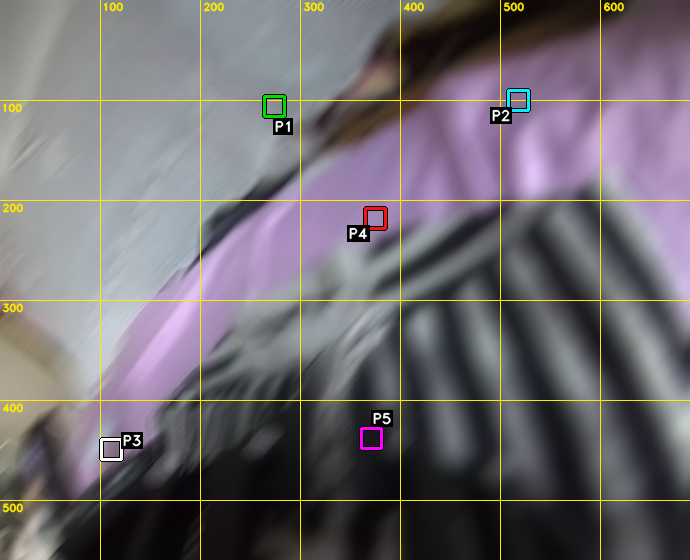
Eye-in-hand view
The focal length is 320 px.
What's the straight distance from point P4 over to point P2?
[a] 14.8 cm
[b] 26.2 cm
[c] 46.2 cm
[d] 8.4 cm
a
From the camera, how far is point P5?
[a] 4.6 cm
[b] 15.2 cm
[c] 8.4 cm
c
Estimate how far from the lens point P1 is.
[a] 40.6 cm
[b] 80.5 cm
a
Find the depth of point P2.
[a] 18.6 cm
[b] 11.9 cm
a
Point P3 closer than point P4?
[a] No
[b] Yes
a
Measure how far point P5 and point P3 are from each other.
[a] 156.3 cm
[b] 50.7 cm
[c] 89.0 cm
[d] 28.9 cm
b
